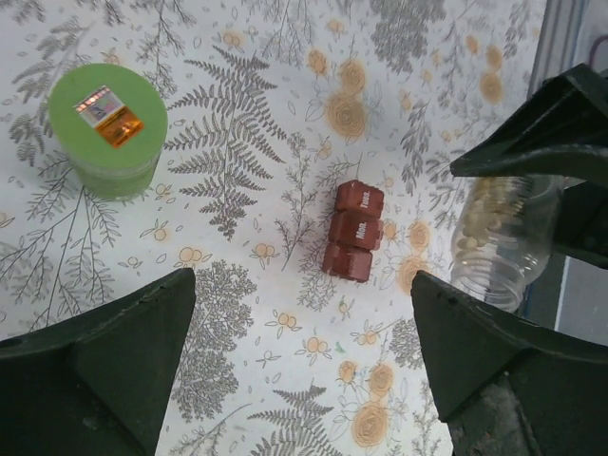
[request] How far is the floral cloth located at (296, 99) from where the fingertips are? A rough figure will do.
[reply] It's 23 centimetres.
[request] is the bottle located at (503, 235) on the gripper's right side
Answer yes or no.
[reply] yes
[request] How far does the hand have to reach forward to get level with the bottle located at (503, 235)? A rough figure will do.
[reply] Still 4 centimetres.
